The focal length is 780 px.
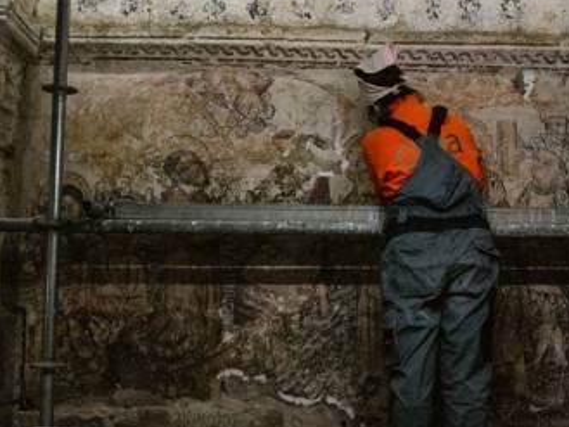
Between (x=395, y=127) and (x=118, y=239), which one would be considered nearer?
(x=395, y=127)

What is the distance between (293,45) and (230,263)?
133cm

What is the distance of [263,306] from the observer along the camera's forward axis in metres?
4.51

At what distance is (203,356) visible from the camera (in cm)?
453

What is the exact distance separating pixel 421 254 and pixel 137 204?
1.52 m

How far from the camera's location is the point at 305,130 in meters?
4.62

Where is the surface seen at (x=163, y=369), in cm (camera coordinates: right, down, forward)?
(-68, 89, 455)

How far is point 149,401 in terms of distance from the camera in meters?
4.55

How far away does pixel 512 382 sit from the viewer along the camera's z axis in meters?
4.29

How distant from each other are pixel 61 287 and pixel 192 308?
2.46ft

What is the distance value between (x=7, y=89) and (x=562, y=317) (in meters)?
3.40

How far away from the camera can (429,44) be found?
4.57 metres

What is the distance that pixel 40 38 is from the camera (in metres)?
4.86

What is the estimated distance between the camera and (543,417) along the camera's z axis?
14.0 feet

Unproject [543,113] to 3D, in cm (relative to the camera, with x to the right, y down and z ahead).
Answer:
(155, -60, 449)

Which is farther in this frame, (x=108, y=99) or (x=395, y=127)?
(x=108, y=99)

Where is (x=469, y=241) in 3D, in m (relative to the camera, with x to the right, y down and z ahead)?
(0.89, 0.13, 3.64)

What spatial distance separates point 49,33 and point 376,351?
8.83 ft

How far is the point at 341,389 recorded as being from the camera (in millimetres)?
4412

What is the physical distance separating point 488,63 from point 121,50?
2.17 m
